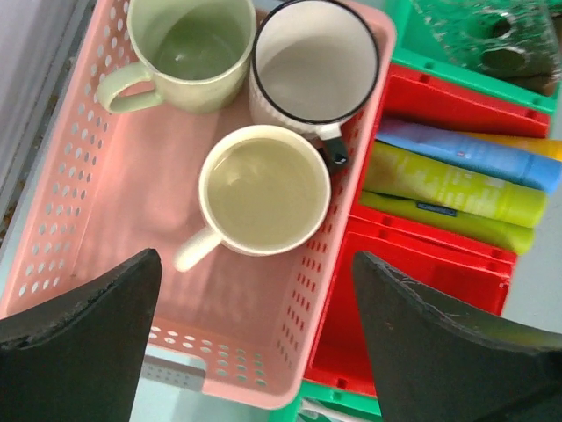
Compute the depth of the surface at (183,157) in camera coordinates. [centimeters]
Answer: The surface at (183,157) sits about 33.5 cm away.
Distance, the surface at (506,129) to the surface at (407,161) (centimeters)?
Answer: Looks like 8.3 cm.
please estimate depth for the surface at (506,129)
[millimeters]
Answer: 315 mm, roughly.
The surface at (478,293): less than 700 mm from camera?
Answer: yep
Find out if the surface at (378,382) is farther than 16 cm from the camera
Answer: nope
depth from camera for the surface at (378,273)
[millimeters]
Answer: About 118 mm from the camera.
